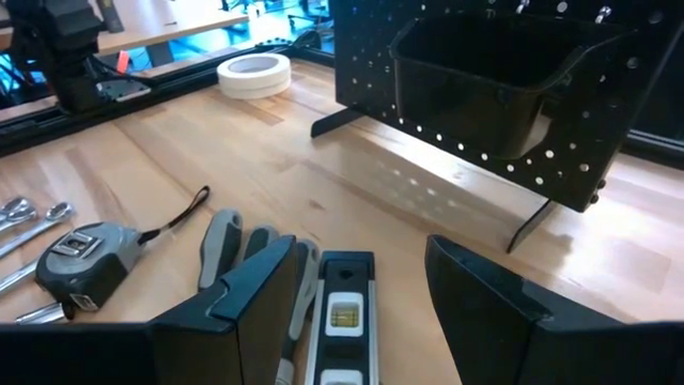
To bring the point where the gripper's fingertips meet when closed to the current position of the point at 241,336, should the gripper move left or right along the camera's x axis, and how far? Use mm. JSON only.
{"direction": "left", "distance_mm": 27}

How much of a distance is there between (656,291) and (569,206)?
7.8 cm

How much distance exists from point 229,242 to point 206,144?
20.8 cm

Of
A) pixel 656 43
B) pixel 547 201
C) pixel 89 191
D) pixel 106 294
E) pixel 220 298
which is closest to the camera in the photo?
pixel 220 298

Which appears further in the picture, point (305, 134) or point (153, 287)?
point (305, 134)

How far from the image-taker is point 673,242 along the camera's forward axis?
0.898 feet

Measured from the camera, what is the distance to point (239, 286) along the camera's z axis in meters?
0.07

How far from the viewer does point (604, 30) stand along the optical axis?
21.9 centimetres

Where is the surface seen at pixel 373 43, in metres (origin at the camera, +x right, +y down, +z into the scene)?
(0.036, -0.157, 0.374)

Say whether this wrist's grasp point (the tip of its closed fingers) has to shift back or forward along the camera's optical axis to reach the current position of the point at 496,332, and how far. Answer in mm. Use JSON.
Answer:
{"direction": "back", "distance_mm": 40}

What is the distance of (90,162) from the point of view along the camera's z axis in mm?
411

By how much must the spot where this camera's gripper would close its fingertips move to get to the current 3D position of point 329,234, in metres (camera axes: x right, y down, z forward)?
(-0.020, 0.021, 0.190)

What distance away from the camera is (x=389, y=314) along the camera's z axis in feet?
0.77

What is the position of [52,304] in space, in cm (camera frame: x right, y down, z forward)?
(-20.9, 8.4, 25.1)

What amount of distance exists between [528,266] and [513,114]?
0.14m

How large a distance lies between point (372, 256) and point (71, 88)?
47.3cm

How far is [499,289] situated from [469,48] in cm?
23.1

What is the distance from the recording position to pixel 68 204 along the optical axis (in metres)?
0.34

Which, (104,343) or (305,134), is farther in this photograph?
(305,134)

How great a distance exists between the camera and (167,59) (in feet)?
5.35

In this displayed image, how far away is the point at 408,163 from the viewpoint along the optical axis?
1.239ft

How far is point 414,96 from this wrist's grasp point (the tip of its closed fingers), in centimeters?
12.6

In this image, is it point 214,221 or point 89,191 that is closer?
point 214,221

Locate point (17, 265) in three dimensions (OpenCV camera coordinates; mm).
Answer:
(-268, 64, 286)

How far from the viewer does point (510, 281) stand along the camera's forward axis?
0.241 ft

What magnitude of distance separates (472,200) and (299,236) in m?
0.16

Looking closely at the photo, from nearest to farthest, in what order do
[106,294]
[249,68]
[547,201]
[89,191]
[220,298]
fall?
[220,298], [106,294], [547,201], [89,191], [249,68]
